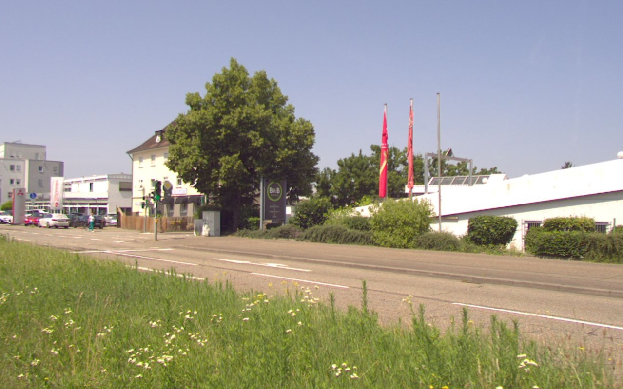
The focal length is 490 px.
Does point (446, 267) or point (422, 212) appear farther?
point (422, 212)

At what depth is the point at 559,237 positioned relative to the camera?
15891 mm

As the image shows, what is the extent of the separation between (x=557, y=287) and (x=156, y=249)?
16610mm

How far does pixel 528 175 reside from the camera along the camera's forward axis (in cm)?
3129

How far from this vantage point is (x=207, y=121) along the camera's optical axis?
27.7 m

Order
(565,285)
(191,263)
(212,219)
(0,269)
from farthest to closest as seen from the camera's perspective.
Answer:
1. (212,219)
2. (191,263)
3. (565,285)
4. (0,269)

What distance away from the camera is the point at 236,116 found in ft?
88.8

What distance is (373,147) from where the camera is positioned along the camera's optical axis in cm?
5408

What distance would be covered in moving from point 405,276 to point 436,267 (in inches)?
56.5

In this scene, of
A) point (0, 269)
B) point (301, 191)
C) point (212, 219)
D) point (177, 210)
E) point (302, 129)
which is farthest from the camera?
point (177, 210)

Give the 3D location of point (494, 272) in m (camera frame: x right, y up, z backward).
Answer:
(4.79, -1.98, -12.81)

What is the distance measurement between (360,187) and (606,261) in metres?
26.9

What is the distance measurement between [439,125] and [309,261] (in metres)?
8.66

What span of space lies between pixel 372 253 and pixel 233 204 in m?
14.1

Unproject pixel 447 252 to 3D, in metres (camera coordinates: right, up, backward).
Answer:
(5.01, -2.08, -17.99)

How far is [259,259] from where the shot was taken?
681 inches

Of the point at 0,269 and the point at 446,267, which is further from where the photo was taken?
the point at 446,267

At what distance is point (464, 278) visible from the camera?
1240 centimetres

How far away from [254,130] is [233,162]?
2650mm

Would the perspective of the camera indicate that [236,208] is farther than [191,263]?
Yes

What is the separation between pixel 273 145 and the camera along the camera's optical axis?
96.4 ft

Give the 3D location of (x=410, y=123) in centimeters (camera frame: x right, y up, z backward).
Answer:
(441, 305, -2168)

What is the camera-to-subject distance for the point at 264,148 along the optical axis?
101 feet
